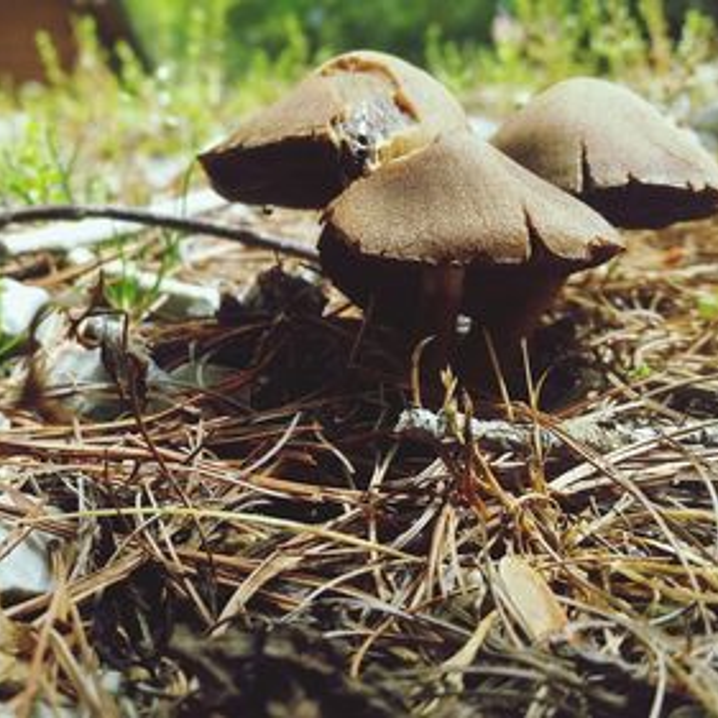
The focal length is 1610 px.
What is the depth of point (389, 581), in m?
0.280
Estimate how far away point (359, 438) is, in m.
0.314
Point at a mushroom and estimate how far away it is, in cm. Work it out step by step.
Pixel: (461, 246)
Opposite edges: (320, 236), (619, 251)
Size in pixels = sqrt((619 - 320)^2 + (251 - 236)^2) = 299 px
Physical size: about 5.7 cm
Distance from the camera = focal length * physical size / size in pixels = 1610 * 5.7 / 299 = 30.7 cm
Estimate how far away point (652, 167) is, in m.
0.331
